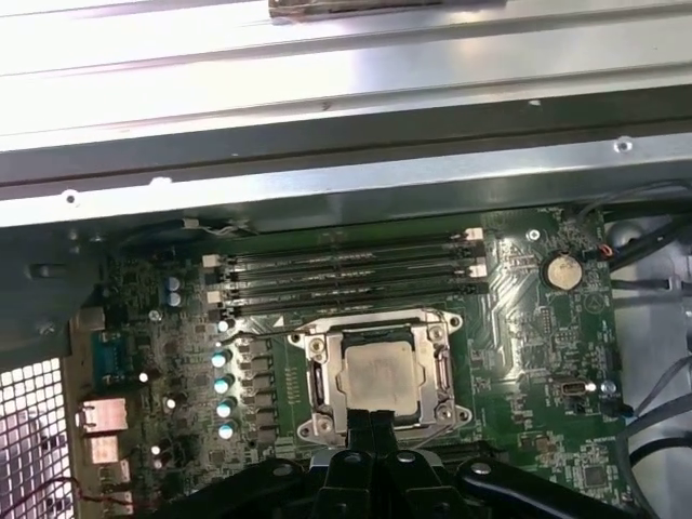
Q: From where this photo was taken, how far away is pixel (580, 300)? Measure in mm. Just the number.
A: 253
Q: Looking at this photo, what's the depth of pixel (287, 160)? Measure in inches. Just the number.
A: 4.1
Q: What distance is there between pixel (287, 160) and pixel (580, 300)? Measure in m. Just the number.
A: 0.219
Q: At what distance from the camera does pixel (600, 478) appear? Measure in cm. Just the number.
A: 25.1
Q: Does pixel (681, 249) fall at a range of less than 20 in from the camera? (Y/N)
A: Y.
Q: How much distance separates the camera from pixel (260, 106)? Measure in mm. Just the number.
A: 284
